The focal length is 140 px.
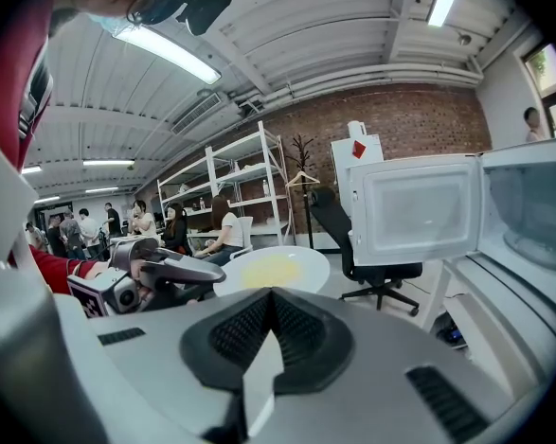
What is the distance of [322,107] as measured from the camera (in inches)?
64.91

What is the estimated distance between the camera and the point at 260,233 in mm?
1880

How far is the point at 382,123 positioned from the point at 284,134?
139.9 centimetres

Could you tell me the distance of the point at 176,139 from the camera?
2.32 meters

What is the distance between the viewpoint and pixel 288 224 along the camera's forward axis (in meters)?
1.96

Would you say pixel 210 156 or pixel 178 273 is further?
pixel 210 156

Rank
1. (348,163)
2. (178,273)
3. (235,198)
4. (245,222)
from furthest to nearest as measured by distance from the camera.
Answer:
1. (235,198)
2. (245,222)
3. (348,163)
4. (178,273)

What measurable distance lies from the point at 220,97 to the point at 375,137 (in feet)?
6.45

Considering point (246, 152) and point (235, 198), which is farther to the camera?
point (235, 198)

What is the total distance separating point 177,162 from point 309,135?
3230 millimetres

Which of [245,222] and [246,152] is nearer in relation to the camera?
[245,222]

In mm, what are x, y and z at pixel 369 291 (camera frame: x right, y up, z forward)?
(683, -519, 910)

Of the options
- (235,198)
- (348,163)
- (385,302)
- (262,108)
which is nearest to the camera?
(385,302)

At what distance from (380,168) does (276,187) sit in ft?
6.33

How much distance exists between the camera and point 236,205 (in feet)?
6.17

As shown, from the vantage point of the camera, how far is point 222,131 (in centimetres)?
218.0

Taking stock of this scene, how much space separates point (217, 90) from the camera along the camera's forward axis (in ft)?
4.70

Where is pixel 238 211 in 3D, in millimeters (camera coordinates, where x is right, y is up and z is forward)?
(-713, 185, 2491)

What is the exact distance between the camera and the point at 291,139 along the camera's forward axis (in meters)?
1.93

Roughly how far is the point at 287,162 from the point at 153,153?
127.69 inches

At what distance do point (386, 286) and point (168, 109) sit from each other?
136.84 inches

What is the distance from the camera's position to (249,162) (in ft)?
7.32

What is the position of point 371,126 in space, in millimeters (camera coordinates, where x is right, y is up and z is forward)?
(1257, 1248, 1467)
